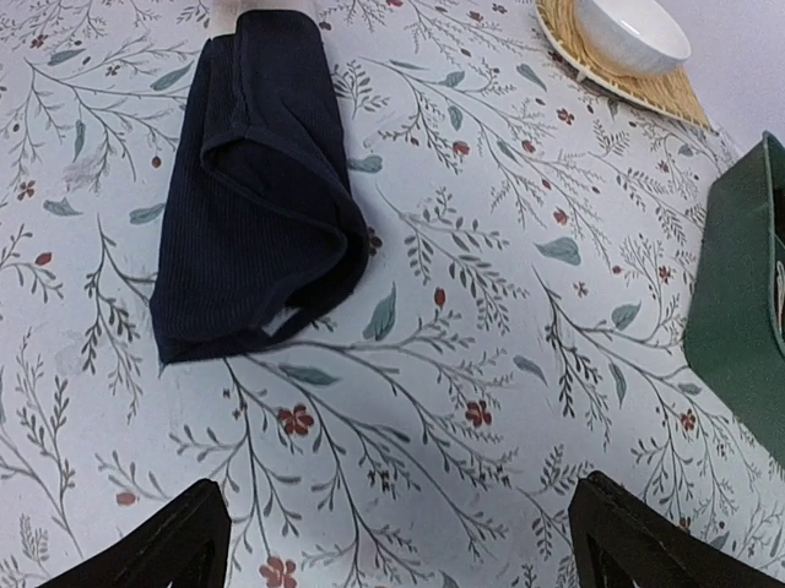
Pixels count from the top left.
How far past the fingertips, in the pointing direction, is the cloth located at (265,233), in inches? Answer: About 4.8 in.
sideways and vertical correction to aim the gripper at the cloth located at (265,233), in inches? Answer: Left by 2.4 in / up by 1.2 in.
